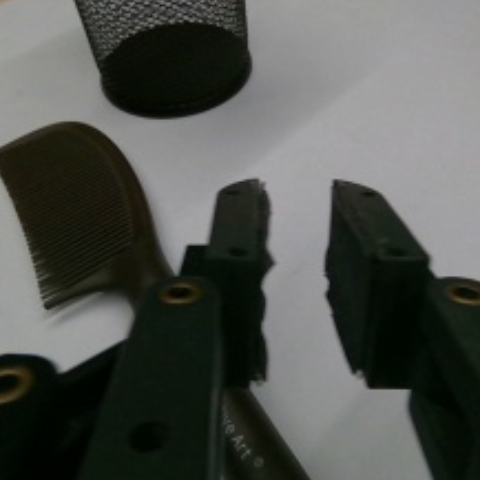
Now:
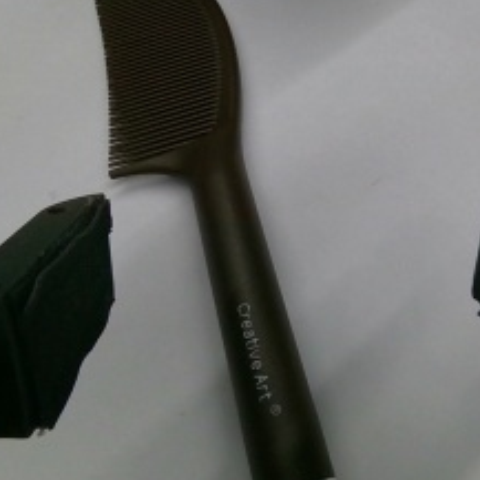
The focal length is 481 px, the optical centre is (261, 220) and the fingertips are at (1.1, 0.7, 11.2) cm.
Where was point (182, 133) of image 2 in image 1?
[104, 253]
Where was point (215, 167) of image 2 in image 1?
[143, 269]
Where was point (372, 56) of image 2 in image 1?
[286, 163]
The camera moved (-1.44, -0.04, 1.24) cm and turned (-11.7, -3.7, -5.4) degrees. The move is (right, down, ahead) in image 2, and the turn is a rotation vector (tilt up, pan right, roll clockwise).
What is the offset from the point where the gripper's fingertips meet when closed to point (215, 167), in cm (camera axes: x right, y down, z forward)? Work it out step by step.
Same point in image 1: (143, 269)
Lens distortion: small
Without the rotation = (143, 269) rotated by (11.7, 3.7, 5.4) degrees = (176, 161)
Disparity in x = 176 - 215 = -39 px
Pixels from centre = 176 - 261 = -85 px
Depth = (focal length · move right - pixels from centre · move ahead) / disparity = (481 · (-1.44) - (-85) · 1.24) / (-39) = (-692.64 - (-105.4)) / (-39) = -587.24 / (-39) = 15.1 cm
Right of the camera = (x - centre x) · depth / focal length = (215 - 261) · 15.1 / 481 = -1.4 cm
Down from the camera = (y - centre y) · depth / focal length = (167 - 220) · 15.1 / 481 = -1.7 cm
From the fingertips = (right, down, depth) - fingertips = (-1.4, -1.7, 15.1) - (1.1, 0.7, 11.2) = (-2.5, -2.4, 3.9) cm
Between the fingers? no
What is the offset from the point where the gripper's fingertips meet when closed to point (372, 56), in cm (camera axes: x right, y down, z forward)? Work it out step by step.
Same point in image 1: (286, 163)
Lens distortion: small
Without the rotation = (286, 163) rotated by (11.7, 3.7, 5.4) degrees = (330, 63)
Disparity in x = 330 - 372 = -42 px
Pixels from centre = 330 - 261 = 69 px
Depth = (focal length · move right - pixels from centre · move ahead) / disparity = (481 · (-1.44) - 69 · 1.24) / (-42) = (-692.64 - 85.56) / (-42) = -778.2 / (-42) = 18.5 cm
Right of the camera = (x - centre x) · depth / focal length = (372 - 261) · 18.5 / 481 = 4.3 cm
Down from the camera = (y - centre y) · depth / focal length = (56 - 220) · 18.5 / 481 = -6.3 cm
From the fingertips = (right, down, depth) - fingertips = (4.3, -6.3, 18.5) - (1.1, 0.7, 11.2) = (3.2, -7.0, 7.3) cm
Between the fingers? no
